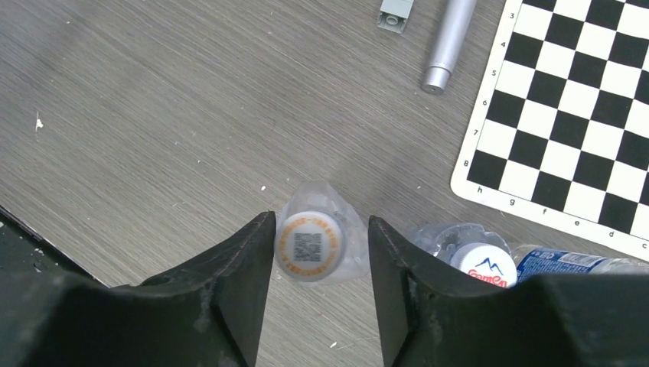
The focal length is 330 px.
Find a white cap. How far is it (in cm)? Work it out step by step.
Position in the image: (309, 237)
Opposite edges: (275, 246), (345, 246)
Size in the image = 345 - 275 = 70 px
True size: about 3.0 cm
Distance from the camera = focal length * true size / size in the image = 330 * 3.0 / 70 = 14.1 cm
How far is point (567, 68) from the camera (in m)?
0.376
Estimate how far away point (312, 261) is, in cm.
13.8
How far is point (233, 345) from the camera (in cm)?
8.5
